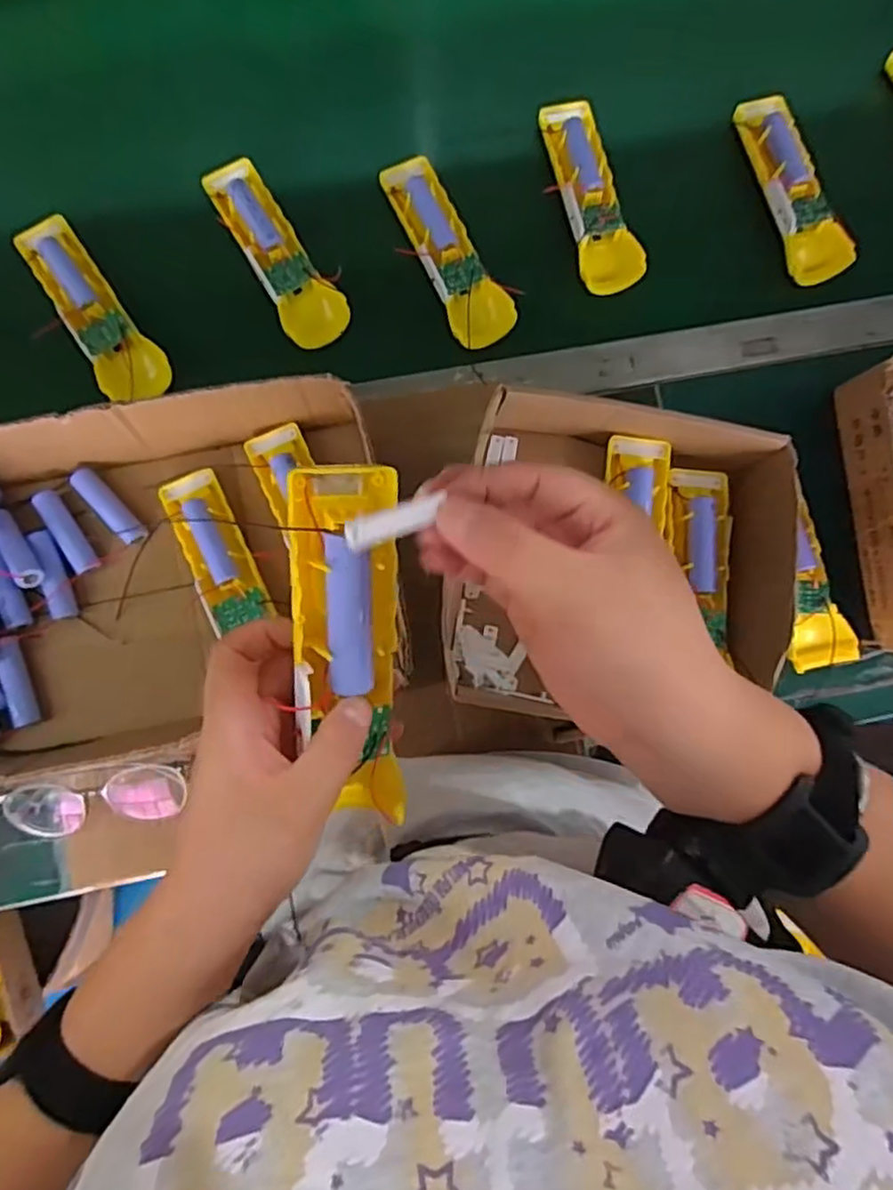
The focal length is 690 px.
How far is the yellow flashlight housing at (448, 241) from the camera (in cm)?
55.5
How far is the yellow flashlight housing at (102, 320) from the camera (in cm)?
53.2
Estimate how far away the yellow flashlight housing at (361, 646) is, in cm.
28.4
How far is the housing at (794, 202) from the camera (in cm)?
58.6
